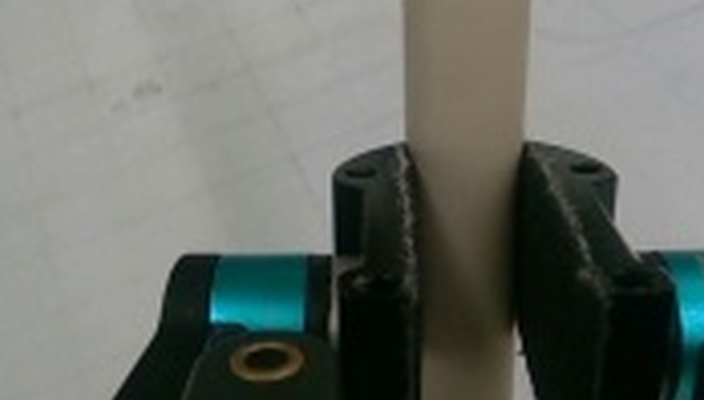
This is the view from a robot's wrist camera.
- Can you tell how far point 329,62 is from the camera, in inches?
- The camera is 10.5 in from point 329,62.
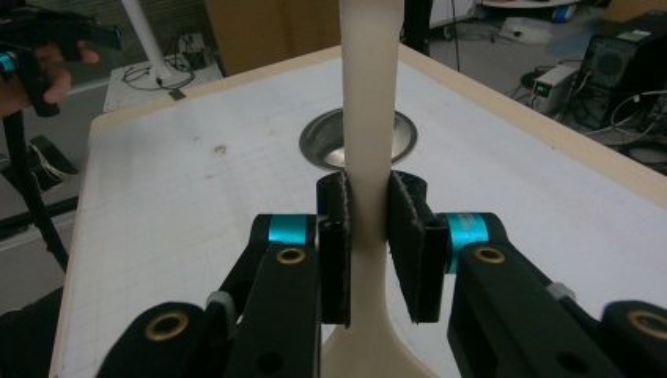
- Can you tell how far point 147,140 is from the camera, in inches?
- The camera is 19.3 in from point 147,140.
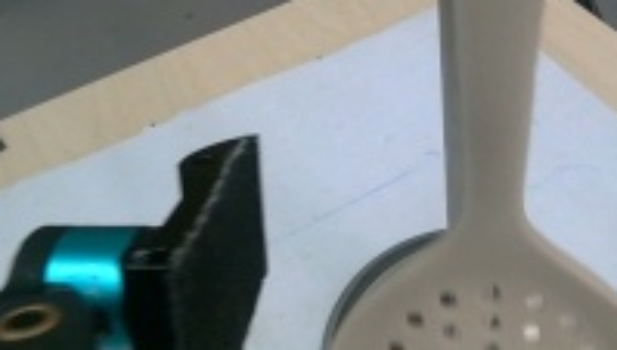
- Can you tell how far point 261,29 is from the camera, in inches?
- The camera is 22.0 in from point 261,29.
